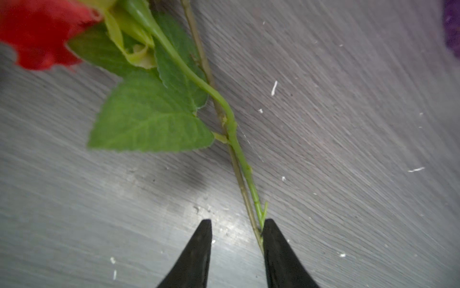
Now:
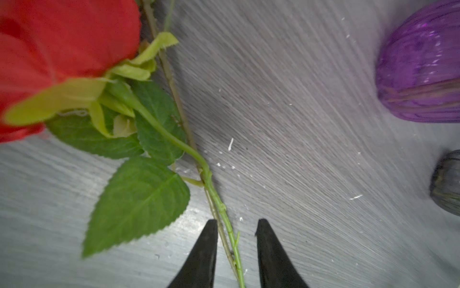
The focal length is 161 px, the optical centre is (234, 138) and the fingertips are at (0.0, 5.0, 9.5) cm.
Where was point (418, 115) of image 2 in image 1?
out of view
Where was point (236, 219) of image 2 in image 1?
[278, 178]
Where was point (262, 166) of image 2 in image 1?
[308, 118]
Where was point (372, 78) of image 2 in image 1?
[439, 19]
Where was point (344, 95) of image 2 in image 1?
[405, 38]
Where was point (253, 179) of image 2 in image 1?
[297, 132]
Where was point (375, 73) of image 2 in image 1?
[442, 12]
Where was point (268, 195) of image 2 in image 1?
[313, 153]
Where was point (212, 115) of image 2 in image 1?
[255, 51]
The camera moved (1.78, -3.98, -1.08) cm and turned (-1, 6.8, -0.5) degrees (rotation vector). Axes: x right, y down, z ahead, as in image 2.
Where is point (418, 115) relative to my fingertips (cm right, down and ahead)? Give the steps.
Same point in image 1: out of view, so can't triangulate
Depth: about 16.7 cm
Right of the camera = (x - centre x) * depth / focal length = (418 - 234) * 16.7 / 161 = 19.1 cm
Down from the camera = (y - centre y) * depth / focal length = (115 - 138) * 16.7 / 161 = -2.4 cm
From the fingertips = (right, down, depth) - fingertips = (19.1, -2.4, 16.7) - (0.0, 5.0, 9.5) = (19.1, -7.4, 7.2) cm
Would closing now pinch that exact spot? no
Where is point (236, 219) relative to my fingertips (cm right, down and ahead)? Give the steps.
Same point in image 1: (278, 178)
Lens distortion: small
Corrected for the turn = (278, 178) rotated by (1, -6.8, 0.5) degrees = (258, 174)
Disparity in y = 174 - 219 = -45 px
Pixels from centre = 174 - 138 = 36 px
Depth = (focal length * move down - pixels from centre * move ahead) / disparity = (161 * (-3.98) - 36 * (-1.08)) / (-45) = (-640.78 - (-38.88)) / (-45) = -601.9 / (-45) = 13.4 cm
Right of the camera: about 0.1 cm
Down from the camera: about 6.3 cm
From the fingertips = (right, down, depth) - fingertips = (0.1, 6.3, 13.4) - (0.0, 5.0, 9.5) = (0.1, 1.3, 3.9) cm
Would closing now pinch that exact spot? no
